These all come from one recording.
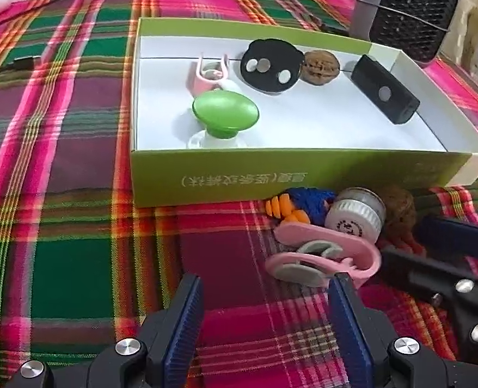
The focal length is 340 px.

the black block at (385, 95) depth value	24.6 cm
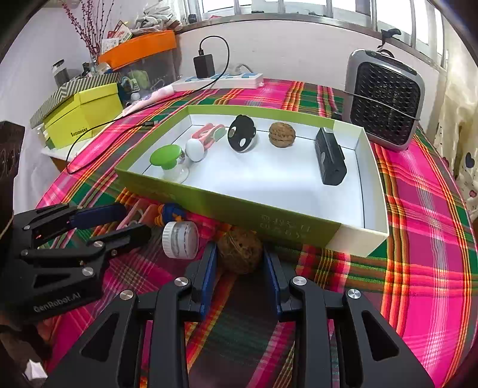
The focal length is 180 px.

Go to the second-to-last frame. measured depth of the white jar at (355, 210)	14.4 cm
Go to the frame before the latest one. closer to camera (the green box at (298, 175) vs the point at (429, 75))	the green box at (298, 175)
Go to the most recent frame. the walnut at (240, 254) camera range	10.5 cm
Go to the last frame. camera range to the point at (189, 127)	25.6 cm
